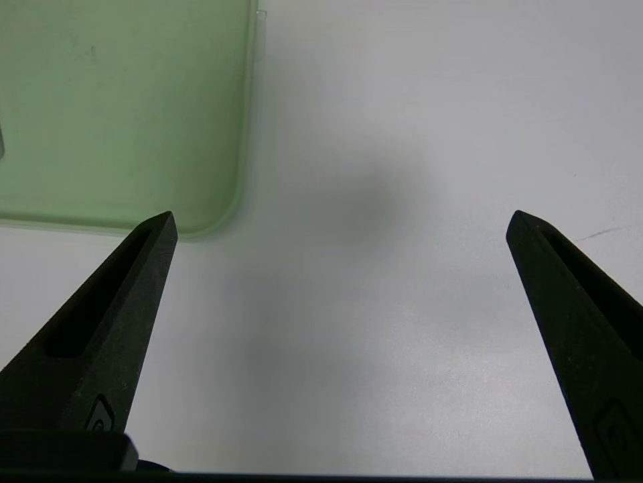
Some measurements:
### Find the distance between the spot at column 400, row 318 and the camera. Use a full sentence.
The camera is separated from the spot at column 400, row 318 by 25.0 cm.

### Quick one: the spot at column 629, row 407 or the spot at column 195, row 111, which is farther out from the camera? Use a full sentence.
Of the spot at column 195, row 111 and the spot at column 629, row 407, the camera is farther from the spot at column 195, row 111.

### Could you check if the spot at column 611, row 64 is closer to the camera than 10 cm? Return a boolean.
false

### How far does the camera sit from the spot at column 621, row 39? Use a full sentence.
Looking through the camera, the spot at column 621, row 39 is about 23.9 cm away.

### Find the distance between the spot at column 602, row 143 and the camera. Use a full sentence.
Looking through the camera, the spot at column 602, row 143 is about 24.0 cm away.

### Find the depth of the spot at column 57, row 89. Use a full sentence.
The distance between the camera and the spot at column 57, row 89 comes out to 27.0 cm.

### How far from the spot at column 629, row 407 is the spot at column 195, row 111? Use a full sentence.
Going straight from the spot at column 195, row 111 to the spot at column 629, row 407 covers 25.0 cm.

